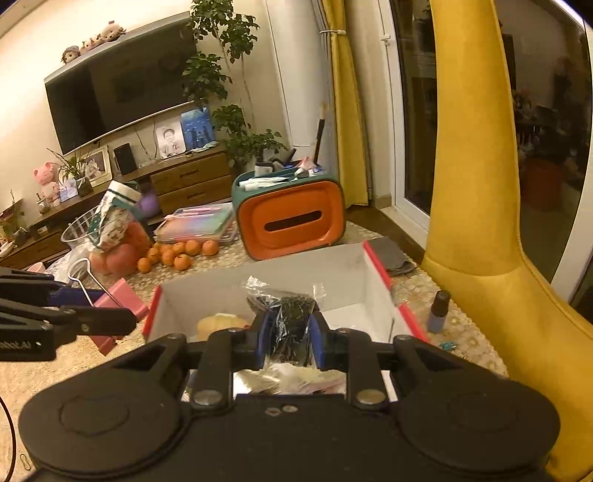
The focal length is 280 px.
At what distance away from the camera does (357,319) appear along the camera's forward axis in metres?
0.373

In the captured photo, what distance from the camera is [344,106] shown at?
1.314 meters

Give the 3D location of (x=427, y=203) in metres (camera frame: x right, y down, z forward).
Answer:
(0.760, -0.278, 1.399)

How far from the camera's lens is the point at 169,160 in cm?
164.3

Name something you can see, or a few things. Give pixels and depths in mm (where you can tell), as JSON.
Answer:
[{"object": "clear plastic case", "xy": [200, 223]}, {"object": "patterned worktop", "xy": [463, 326], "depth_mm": 321}, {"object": "small blue bottle", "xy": [439, 312], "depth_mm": 306}]

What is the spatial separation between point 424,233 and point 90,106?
232.3 centimetres

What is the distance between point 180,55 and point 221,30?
0.311 metres

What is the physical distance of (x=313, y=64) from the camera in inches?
50.39

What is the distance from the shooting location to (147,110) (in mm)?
1519

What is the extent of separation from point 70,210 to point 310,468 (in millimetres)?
2195

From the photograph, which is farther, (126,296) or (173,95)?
(173,95)

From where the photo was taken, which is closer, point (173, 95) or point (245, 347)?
point (245, 347)

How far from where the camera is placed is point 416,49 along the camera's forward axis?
1112 millimetres

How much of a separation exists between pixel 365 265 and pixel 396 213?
1.335 metres

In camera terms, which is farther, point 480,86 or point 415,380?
point 480,86

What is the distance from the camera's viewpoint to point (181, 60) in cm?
136.9

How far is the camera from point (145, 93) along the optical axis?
1.446 metres

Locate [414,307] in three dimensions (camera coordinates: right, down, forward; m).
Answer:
(0.181, 0.079, 0.372)
